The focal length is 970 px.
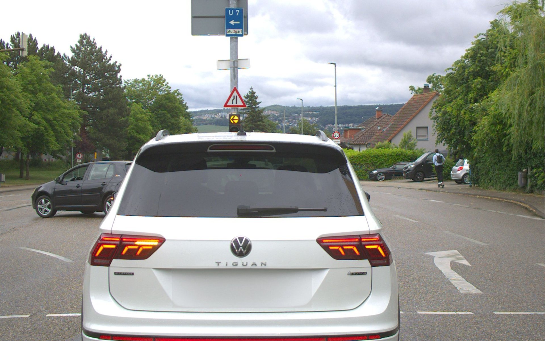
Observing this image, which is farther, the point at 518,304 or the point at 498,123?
the point at 498,123

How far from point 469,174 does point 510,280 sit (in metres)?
42.6

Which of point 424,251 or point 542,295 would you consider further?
point 424,251

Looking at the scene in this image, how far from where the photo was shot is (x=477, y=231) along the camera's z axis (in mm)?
19989

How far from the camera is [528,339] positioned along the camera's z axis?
828 cm

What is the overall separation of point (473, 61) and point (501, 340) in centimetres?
4053

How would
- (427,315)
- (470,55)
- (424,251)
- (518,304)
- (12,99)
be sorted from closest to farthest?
(427,315)
(518,304)
(424,251)
(470,55)
(12,99)

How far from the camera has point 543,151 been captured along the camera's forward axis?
37.9 meters

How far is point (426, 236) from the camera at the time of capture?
18.6 meters

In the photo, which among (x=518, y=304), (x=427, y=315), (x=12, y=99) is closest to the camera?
(x=427, y=315)

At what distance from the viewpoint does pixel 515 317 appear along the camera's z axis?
9.30 metres

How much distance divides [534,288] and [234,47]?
928 inches

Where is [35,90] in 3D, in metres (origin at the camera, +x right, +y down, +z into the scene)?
(-16.16, -5.20, 66.77)

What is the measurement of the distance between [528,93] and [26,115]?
47.1 meters

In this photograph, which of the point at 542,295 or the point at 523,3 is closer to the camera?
the point at 542,295

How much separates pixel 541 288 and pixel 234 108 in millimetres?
23363

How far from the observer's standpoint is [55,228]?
2124 cm

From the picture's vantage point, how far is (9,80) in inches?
2561

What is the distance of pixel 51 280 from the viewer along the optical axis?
474 inches

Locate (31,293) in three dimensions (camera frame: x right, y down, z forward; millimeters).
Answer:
(-2691, 1412, 10951)

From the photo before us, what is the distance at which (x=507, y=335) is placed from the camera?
27.4 feet

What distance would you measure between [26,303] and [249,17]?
80.9ft

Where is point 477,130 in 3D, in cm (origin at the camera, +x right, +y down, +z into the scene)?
(965, -169, 4551)
